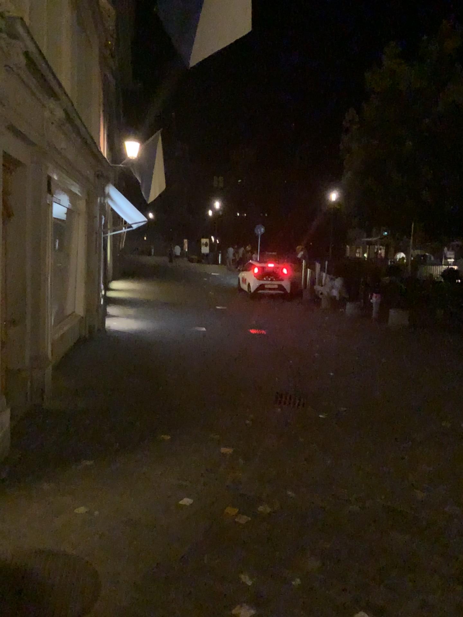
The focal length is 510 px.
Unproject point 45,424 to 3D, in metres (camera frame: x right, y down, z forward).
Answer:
(-1.68, 1.12, 4.69)

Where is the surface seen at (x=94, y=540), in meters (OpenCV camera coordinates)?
(-0.75, 1.31, 2.82)

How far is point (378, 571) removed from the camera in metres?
2.67

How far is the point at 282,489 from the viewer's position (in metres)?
3.61

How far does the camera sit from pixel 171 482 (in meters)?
3.63

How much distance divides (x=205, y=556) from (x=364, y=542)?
92 centimetres

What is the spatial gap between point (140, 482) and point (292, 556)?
127 centimetres

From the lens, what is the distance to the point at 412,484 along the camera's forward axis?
376 centimetres

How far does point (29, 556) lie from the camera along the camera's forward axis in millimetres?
2637

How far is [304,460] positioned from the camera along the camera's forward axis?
13.7 ft

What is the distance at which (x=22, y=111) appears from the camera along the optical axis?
13.8 ft

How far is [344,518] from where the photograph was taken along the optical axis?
3211mm

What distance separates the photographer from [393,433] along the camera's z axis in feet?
16.1

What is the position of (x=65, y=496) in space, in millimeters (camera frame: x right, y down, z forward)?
(-1064, 1253, 3307)
